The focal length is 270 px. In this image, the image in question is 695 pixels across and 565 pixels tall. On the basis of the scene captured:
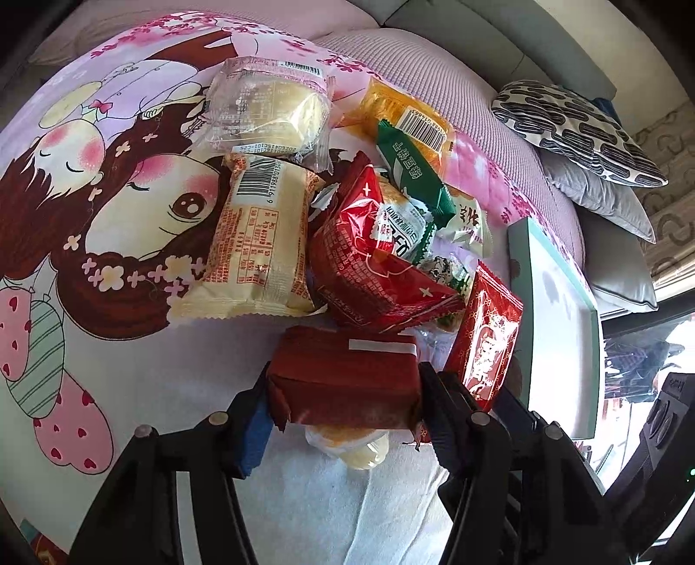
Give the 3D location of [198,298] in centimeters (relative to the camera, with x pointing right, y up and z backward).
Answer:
(-6.2, 0.0, -10.0)

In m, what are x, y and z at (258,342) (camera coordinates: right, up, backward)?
(-0.045, -0.022, -0.130)

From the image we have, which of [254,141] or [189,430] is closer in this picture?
[189,430]

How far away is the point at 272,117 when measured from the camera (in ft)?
0.390

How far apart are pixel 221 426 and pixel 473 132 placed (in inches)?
18.36

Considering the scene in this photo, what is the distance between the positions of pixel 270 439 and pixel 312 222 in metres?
0.110

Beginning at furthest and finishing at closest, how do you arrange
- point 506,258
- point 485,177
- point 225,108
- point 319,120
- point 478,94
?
point 478,94, point 485,177, point 506,258, point 319,120, point 225,108

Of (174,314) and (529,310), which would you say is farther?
(529,310)

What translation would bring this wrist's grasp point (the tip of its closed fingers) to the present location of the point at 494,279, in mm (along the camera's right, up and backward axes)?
(92, 47, -16)

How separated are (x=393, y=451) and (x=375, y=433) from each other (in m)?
0.059

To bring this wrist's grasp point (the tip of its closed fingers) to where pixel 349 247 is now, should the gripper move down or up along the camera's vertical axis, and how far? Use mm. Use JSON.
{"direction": "up", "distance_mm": 55}

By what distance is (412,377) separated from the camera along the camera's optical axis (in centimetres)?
9.5

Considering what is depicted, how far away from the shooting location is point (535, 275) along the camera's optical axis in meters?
0.267

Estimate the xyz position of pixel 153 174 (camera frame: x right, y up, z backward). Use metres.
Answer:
(-0.122, 0.080, -0.123)

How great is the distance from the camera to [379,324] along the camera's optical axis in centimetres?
11.8

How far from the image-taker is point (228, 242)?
102mm

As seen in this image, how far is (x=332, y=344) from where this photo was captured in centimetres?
11.3

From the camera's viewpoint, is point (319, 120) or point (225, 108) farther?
point (319, 120)

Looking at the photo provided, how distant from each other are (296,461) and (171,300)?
0.106 m

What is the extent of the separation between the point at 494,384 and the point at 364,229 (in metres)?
0.126

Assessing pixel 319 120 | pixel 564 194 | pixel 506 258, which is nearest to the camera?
pixel 319 120

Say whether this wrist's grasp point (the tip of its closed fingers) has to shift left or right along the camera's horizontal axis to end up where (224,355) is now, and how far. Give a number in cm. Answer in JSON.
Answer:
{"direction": "left", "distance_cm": 6.0}

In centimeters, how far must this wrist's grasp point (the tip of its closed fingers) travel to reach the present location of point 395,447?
6.6

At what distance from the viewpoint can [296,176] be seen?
126 mm

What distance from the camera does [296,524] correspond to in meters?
0.108

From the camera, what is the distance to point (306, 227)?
121 millimetres

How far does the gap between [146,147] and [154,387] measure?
0.505 ft
